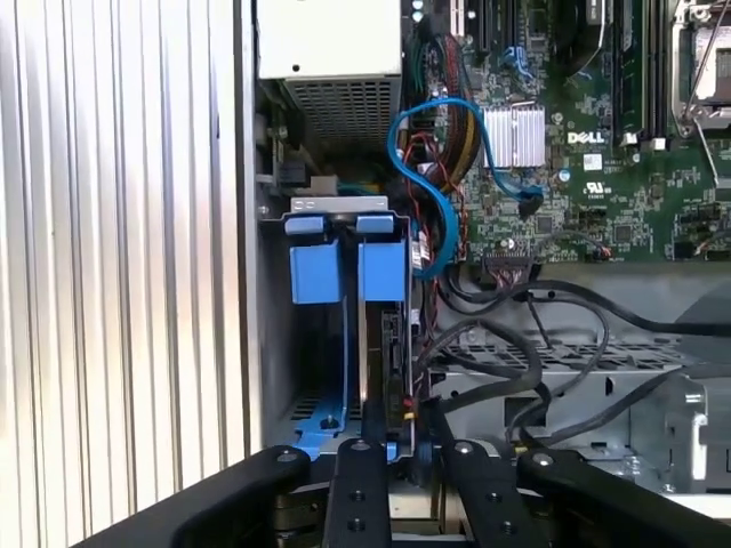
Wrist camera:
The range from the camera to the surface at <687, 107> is 32.7 centimeters.
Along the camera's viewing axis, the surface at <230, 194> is 36.6 centimeters out.
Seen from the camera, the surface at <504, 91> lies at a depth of 33.3 centimeters.
